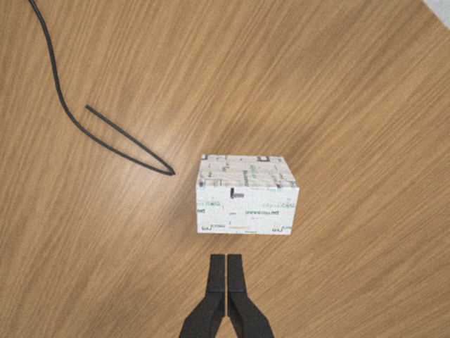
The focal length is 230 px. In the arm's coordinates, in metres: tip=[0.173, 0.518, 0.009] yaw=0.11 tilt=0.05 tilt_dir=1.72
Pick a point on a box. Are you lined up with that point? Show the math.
Box: at (245, 195)
Where the gripper would land: (225, 196)
Gap right in the picture: about 0.017 m
Gap up in the picture: about 0.001 m
Picture right, in the arm's axes = (cos(yaw), sin(yaw)) = (cos(0.11), sin(0.11)) = (0.994, 0.110)
Picture up, in the arm's axes = (-sin(yaw), cos(yaw)) = (-0.110, 0.994)
Move = gap right * picture right + gap up * picture up = 0.017 * (0.994, 0.110) + 0.001 * (-0.110, 0.994) = (0.017, 0.003) m
Goal = tip + move = (0.173, 0.518) + (0.017, 0.003) = (0.190, 0.521) m
Length of the move = sqrt(0.017^2 + 0.003^2) = 0.017 m
Lined up (within 0.02 m)? 0.017 < 0.02, so yes
